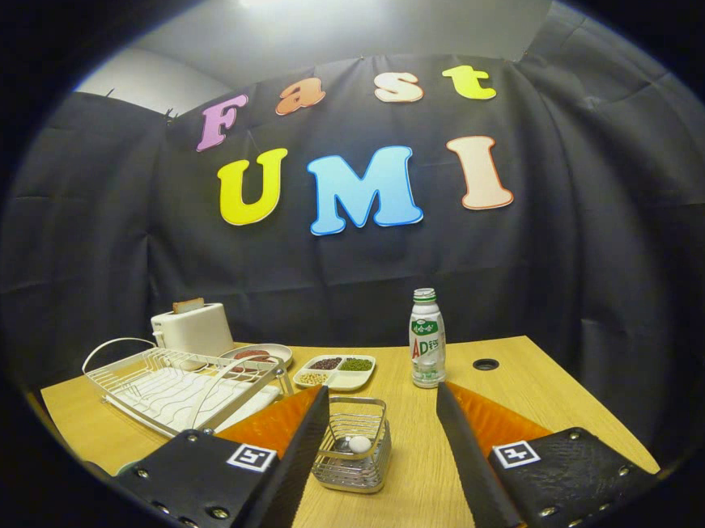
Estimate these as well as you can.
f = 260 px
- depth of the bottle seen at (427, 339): 40.3 cm
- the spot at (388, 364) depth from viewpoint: 54.8 cm
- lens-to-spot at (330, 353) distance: 65.1 cm
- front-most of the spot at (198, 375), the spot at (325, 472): The spot at (325, 472)
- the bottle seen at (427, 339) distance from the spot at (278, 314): 57.0 cm
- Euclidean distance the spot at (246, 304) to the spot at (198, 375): 40.5 cm
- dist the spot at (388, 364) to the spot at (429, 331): 20.1 cm
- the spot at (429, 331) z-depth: 40.3 cm
